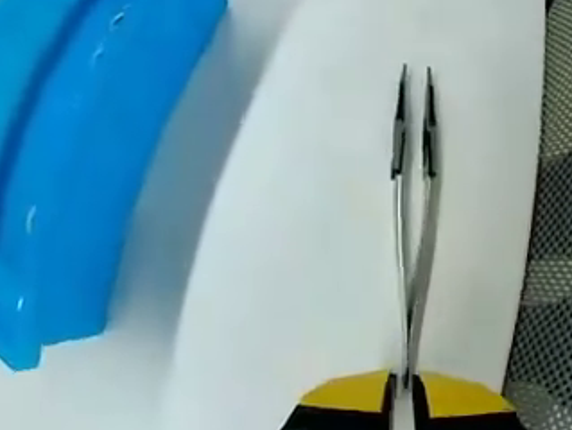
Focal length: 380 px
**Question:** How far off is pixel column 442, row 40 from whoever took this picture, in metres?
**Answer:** Somewhere near 0.140 metres.

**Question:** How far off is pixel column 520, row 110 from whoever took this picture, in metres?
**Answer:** Somewhere near 0.130 metres.

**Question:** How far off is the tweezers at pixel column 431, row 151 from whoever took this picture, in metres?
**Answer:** Somewhere near 0.129 metres.

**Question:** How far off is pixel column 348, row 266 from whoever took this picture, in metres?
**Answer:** Somewhere near 0.132 metres.

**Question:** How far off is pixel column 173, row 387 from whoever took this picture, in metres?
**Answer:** Somewhere near 0.135 metres.

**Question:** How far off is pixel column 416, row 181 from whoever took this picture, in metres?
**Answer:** Somewhere near 0.132 metres.

